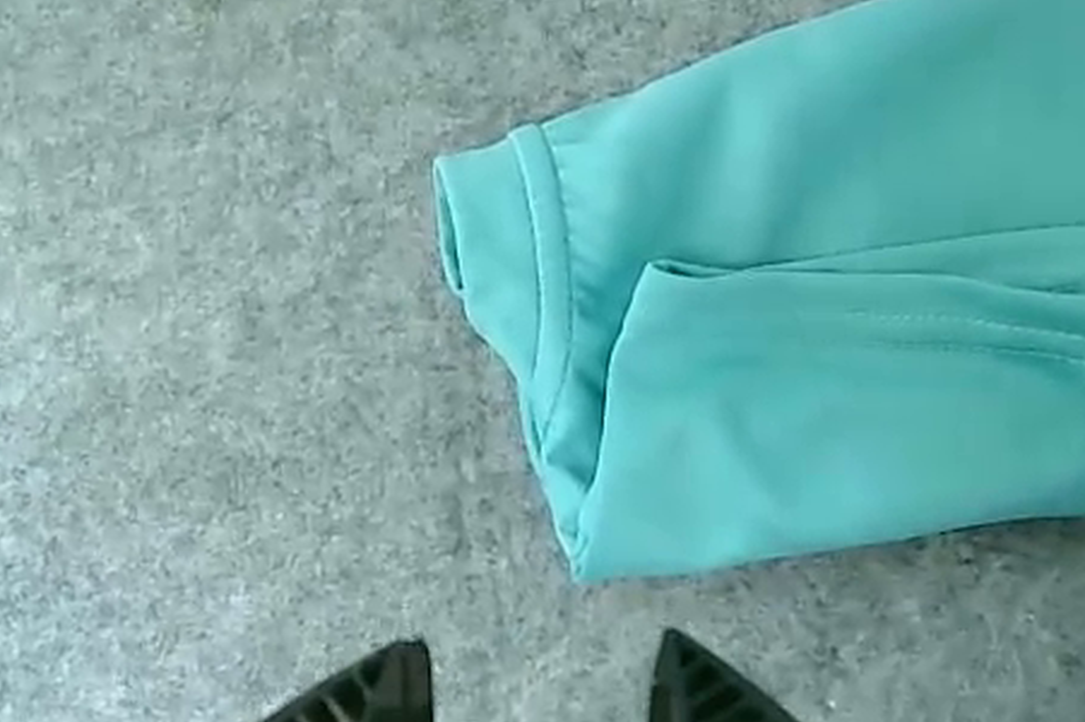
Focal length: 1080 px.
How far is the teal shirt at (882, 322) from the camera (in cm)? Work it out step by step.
True size ≈ 12.3 cm
Endpoints: (843, 11), (910, 534)
Size in pixels = √((910 − 843)² + (534 − 11)²) = 527 px
Depth = focal length × true size / size in pixels = 1080 × 12.3 / 527 = 25.2 cm
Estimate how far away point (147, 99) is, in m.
0.322
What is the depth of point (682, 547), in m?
0.258
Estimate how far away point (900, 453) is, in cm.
24.7
